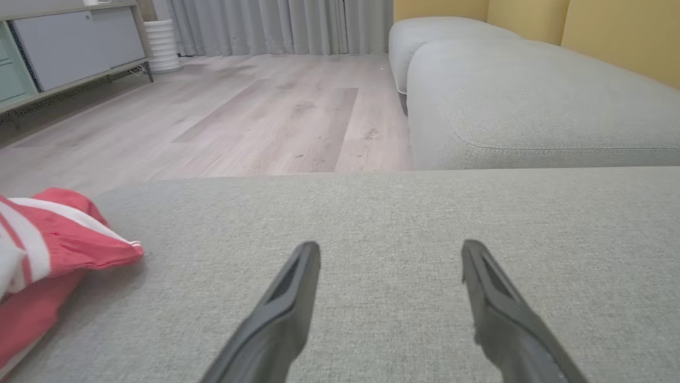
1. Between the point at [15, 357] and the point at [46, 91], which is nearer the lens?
the point at [15, 357]
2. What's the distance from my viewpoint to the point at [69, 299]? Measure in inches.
9 inches
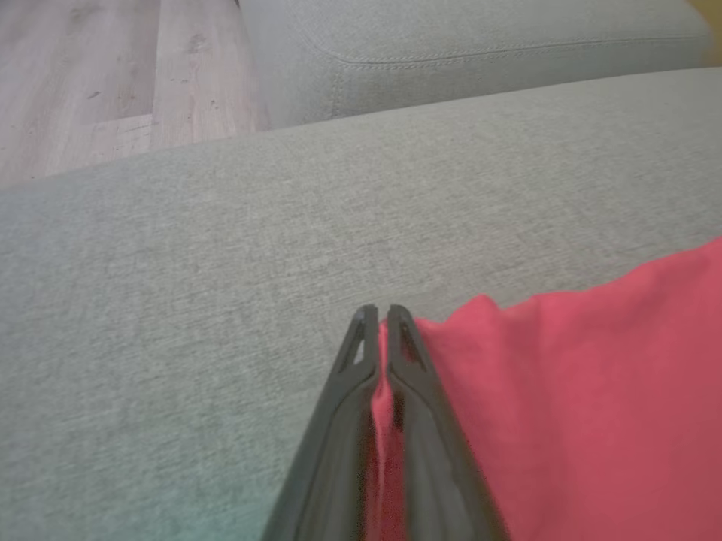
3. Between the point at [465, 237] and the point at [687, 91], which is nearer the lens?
the point at [465, 237]
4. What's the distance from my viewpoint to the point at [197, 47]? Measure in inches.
44 inches
